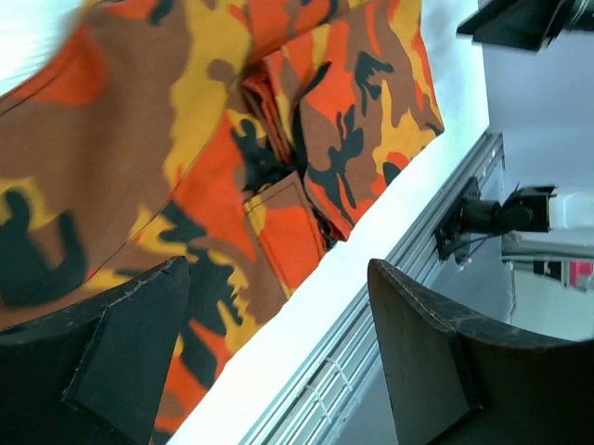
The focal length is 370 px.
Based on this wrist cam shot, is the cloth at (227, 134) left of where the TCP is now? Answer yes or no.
Yes.

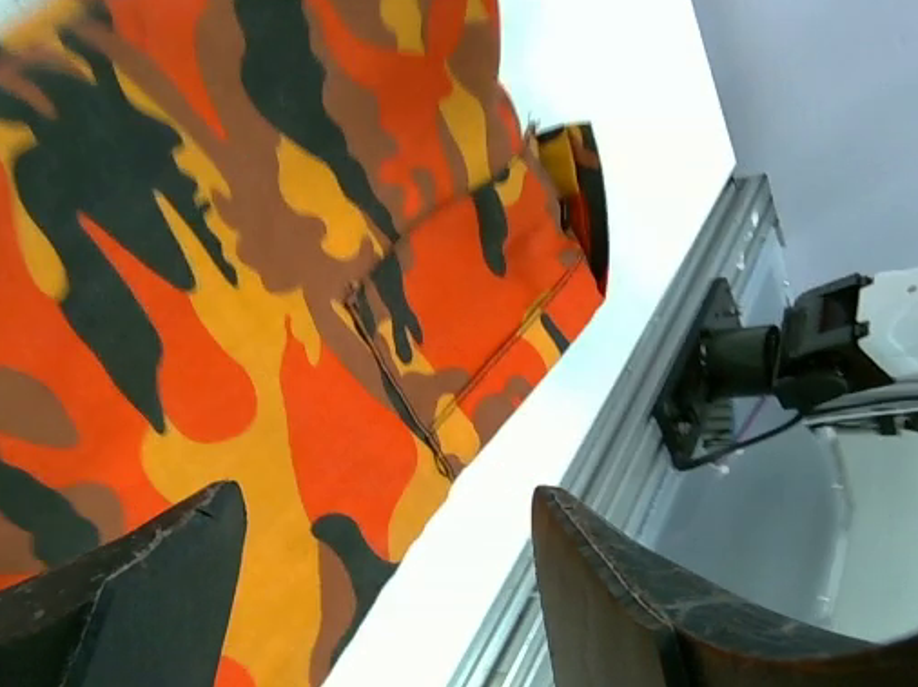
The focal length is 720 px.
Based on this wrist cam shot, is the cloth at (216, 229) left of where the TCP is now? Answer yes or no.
Yes.

